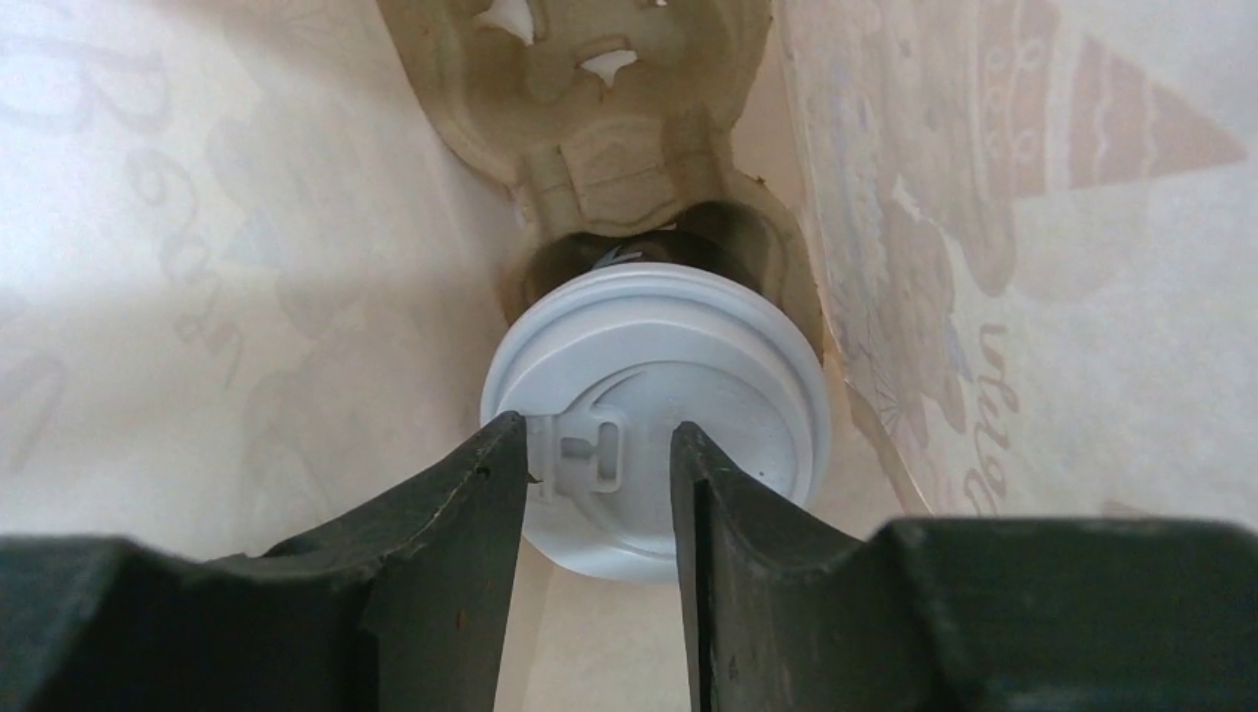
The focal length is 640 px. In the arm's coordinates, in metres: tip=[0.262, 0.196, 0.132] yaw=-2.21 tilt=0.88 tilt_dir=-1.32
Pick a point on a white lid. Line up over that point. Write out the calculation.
White lid: pixel (653, 347)
Spot straight below the gripper: (577, 419)
Offset right in the image ≈ 0.013 m
Offset up in the image ≈ 0.019 m
Image right, in the arm's axes = (cos(yaw), sin(yaw)) = (cos(-2.21), sin(-2.21)) = (-0.597, -0.803)
Image up, in the arm's axes = (-sin(yaw), cos(yaw)) = (0.803, -0.597)
Move = offset right · image right + offset up · image up = 0.013 · (-0.597, -0.803) + 0.019 · (0.803, -0.597) = (0.007, -0.022) m
Target = tip + move = (0.262, 0.196) + (0.007, -0.022) = (0.269, 0.174) m
Length of the move = √(0.007² + (-0.022)²) = 0.023 m
Already lined up (within 0.02 m)? 0.023 ≥ 0.02, so no
